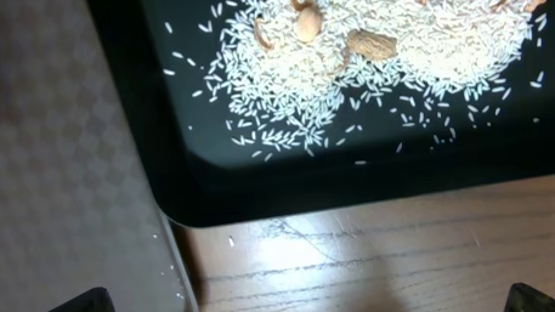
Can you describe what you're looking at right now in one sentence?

I'm looking down at a black tray with white rice-like grains and several brown items in it, resting on a wood-grain surface next to a grey patterned mat, with dark gripper tips at the lower corners.

Could you check which is nearer to the camera, point x=4, y=282 or the black tray at x=403, y=185?

black tray at x=403, y=185

How far is point x=192, y=294 from me, looking through this camera (cm)? Leave out the unit.

28.2

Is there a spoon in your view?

No, I don't see a spoon.

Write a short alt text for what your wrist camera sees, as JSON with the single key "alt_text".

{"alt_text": "A black tray holding scattered white rice-like grains and a few brown objects, on a wood-grain surface beside a grey textured mat."}

How distant is point x=377, y=78 from the black tray at x=403, y=185 (cm)? Leave out the unit.

6.4

